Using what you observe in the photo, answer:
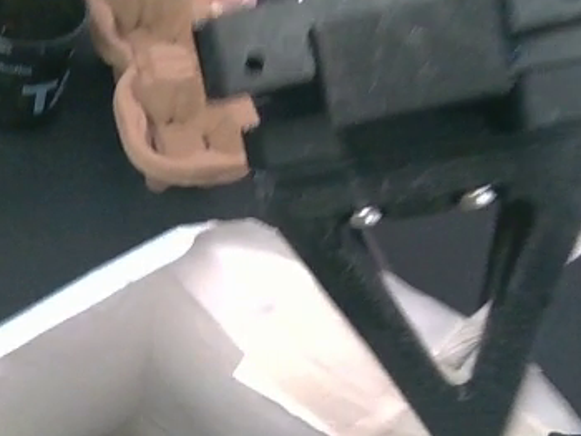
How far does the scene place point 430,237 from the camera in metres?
0.580

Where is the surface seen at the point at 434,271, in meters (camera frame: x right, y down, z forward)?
(0.119, 0.045, 0.559)

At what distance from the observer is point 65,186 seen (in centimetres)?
47.1

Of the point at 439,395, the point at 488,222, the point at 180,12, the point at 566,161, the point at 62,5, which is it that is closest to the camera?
the point at 566,161

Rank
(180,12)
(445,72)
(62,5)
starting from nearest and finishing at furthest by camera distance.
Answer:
(445,72)
(62,5)
(180,12)

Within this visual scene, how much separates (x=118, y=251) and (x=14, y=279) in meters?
0.076

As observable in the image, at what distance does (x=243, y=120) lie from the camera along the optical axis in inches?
19.49

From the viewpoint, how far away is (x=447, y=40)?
0.099 m

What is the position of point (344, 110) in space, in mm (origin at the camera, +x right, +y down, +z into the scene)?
(8, -17, 105)

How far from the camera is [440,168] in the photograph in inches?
4.96

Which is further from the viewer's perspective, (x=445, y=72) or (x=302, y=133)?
(x=302, y=133)

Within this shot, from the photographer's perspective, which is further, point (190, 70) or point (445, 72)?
point (190, 70)

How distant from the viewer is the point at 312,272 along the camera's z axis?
139 millimetres

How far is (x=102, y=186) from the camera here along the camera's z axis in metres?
0.483

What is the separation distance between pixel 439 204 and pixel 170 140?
0.403m

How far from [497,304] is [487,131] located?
0.133 feet

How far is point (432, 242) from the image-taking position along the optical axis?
0.577 m

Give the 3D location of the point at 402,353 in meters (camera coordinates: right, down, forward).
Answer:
(0.025, 0.030, 0.147)

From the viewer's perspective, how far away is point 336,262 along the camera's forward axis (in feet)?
0.449

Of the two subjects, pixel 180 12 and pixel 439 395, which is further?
pixel 180 12

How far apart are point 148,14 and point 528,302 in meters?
0.502

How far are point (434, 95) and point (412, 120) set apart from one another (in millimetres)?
19

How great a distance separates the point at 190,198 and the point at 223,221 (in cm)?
3.2
